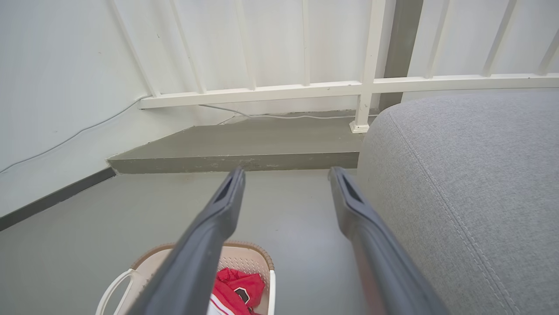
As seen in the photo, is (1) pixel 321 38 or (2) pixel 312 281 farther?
(1) pixel 321 38

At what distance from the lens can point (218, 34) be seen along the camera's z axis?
88.9 cm

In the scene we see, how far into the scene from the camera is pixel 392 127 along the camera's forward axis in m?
0.396

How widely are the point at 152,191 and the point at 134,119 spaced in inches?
12.43

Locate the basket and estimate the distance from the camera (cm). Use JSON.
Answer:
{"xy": [249, 257], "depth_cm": 44.0}

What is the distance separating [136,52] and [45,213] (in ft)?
2.306

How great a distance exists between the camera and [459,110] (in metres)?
0.352

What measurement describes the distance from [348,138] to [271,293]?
0.626 m

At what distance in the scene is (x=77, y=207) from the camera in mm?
778

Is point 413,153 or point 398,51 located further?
point 398,51

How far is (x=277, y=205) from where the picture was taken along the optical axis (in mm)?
680

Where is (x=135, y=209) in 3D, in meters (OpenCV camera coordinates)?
(-0.504, 0.185, 0.739)

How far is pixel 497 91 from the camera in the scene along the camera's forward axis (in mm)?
706

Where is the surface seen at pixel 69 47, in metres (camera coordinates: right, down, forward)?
(-0.681, -0.357, 0.657)

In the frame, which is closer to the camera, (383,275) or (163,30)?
(383,275)

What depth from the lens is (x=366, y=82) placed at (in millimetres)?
734

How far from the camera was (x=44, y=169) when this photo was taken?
2.454ft

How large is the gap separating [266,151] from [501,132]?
2.057ft
